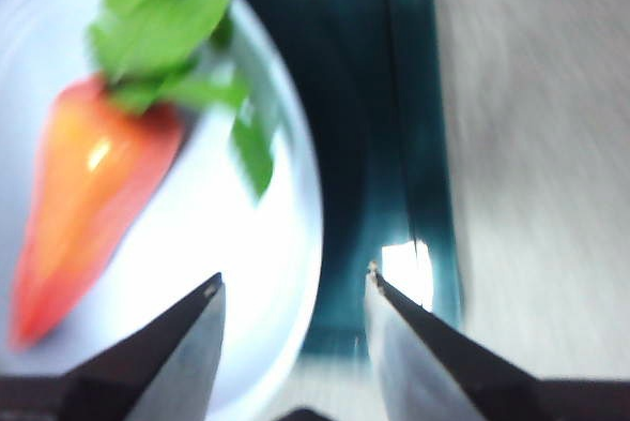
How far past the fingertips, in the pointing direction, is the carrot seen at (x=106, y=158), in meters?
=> 0.040 m.
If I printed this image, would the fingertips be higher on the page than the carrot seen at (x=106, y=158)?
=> No.
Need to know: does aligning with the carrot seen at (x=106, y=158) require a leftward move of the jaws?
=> Yes.
